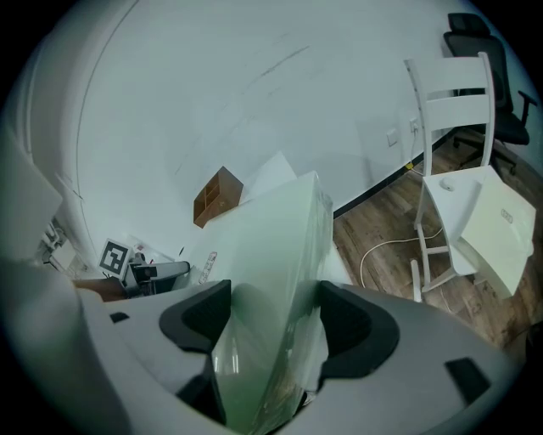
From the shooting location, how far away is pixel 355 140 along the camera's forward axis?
0.653 m

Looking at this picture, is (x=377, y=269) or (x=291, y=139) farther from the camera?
(x=377, y=269)

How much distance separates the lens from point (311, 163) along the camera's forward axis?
2.468 ft

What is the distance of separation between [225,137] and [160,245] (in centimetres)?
134.0

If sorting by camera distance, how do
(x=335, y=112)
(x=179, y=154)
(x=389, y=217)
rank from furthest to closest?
(x=389, y=217)
(x=179, y=154)
(x=335, y=112)

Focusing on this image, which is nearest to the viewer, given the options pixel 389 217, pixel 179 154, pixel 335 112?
pixel 335 112

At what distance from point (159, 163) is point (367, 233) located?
5.276 feet

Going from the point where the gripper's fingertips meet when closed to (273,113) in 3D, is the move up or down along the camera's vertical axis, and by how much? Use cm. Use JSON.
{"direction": "up", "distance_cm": 58.4}

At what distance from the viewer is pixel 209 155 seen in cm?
65.5

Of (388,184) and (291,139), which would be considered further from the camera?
(388,184)

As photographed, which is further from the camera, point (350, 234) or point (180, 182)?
point (350, 234)

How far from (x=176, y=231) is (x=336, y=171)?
1422mm

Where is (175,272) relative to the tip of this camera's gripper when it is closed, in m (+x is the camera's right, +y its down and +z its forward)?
(-0.166, 0.044, 0.078)

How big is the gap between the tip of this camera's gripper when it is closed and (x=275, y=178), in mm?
305

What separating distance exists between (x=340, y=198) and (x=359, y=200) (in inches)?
8.90

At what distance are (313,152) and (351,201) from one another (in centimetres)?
58.7

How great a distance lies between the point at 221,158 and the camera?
67.7cm

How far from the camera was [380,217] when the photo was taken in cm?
89.8

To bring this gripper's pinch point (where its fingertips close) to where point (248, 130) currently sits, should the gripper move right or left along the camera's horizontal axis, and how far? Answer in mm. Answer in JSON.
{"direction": "left", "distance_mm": 124}

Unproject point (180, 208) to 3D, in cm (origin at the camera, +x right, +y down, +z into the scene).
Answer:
(-72.0, -7.0, 87.0)

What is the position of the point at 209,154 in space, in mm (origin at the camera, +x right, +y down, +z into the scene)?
(-363, -365, 652)

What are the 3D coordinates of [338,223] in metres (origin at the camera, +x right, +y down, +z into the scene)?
(0.611, 0.058, 1.112)

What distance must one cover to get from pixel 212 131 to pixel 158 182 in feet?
1.773

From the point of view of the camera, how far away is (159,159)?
1.996ft

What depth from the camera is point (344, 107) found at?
20.65 inches

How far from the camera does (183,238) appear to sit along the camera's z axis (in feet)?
3.575

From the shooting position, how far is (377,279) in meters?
0.723
